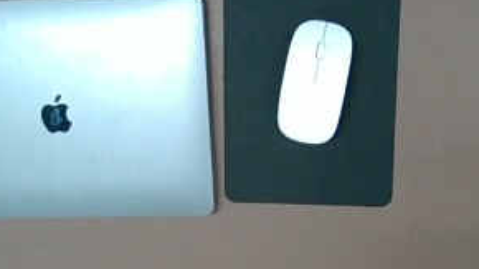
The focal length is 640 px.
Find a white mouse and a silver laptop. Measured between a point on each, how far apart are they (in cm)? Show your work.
White mouse: at (319, 53), depth ≈ 58.8 cm
Silver laptop: at (55, 108), depth ≈ 62.1 cm
Offset across the image ≈ 26.0 cm
Depth offset = 62.1 − 58.8 = 3.3 cm
Straight-line distance = √(offset across the image² + depth offset²) = √(26.0² + 3.3²) = 26.2 cm
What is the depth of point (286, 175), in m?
0.626
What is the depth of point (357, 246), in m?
0.635
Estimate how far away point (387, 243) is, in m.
0.632
